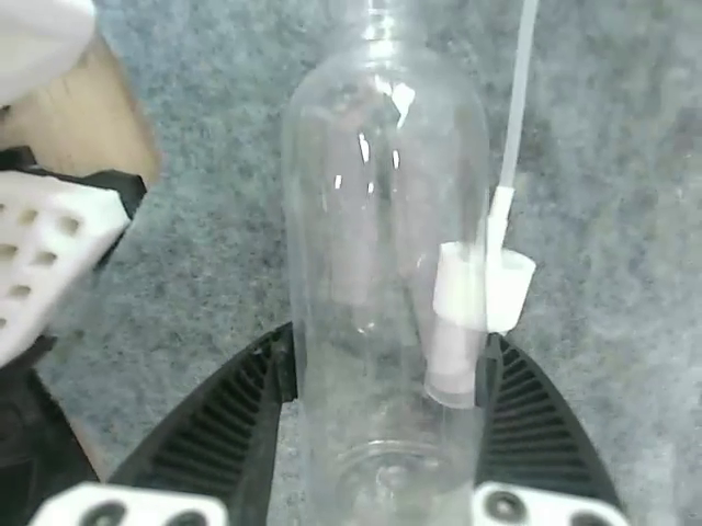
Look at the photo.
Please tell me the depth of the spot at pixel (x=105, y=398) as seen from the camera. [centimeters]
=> 14.4 cm
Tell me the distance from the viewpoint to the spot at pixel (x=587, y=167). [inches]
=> 5.0 in
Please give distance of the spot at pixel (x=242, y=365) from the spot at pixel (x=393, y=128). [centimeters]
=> 6.7 cm
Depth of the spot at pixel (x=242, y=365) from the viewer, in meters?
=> 0.115 m
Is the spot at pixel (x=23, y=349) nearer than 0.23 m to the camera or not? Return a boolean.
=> True
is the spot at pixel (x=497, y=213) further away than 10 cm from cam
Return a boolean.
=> True
